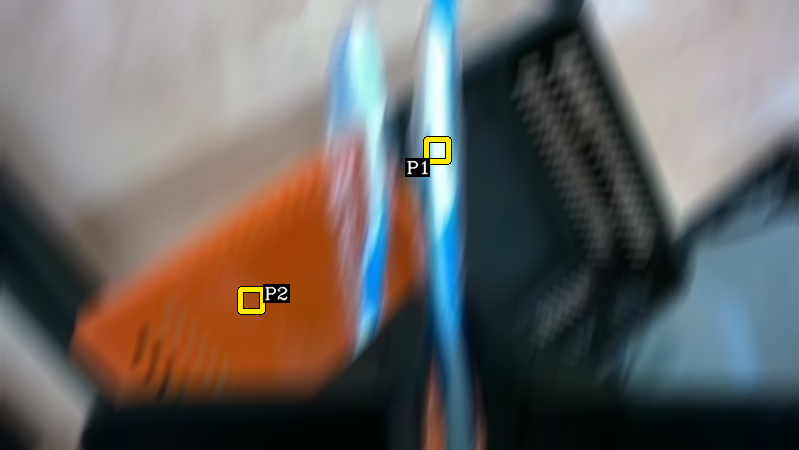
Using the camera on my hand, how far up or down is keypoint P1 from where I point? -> up by 1.6 inches
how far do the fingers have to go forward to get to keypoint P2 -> ~2.7 inches
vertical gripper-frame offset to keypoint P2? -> down by 1.6 inches
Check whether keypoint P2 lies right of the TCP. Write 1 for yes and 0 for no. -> 0
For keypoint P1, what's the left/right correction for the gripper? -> left by 0.1 inches
